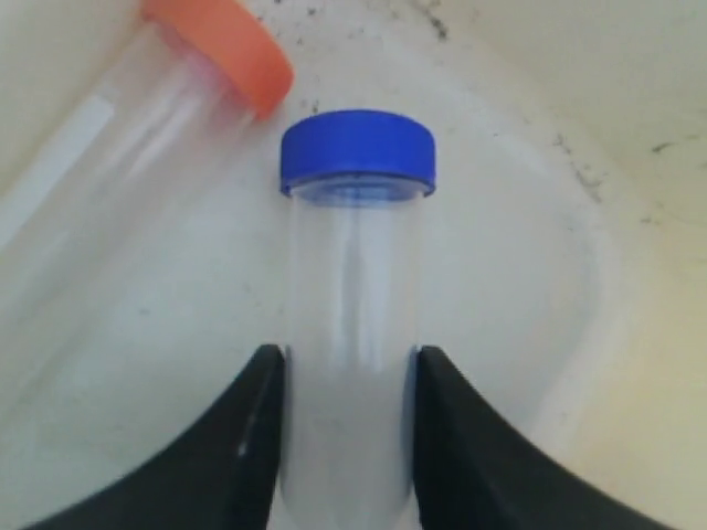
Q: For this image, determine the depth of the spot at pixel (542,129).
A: Its depth is about 0.147 m.
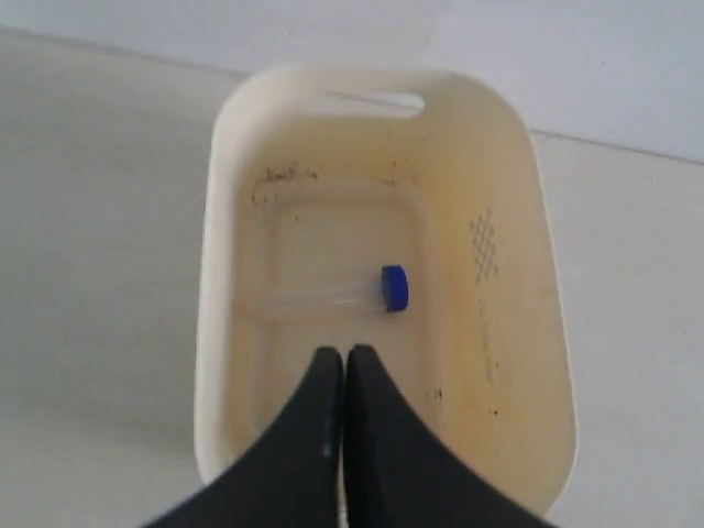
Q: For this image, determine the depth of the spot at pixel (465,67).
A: Its depth is about 0.406 m.
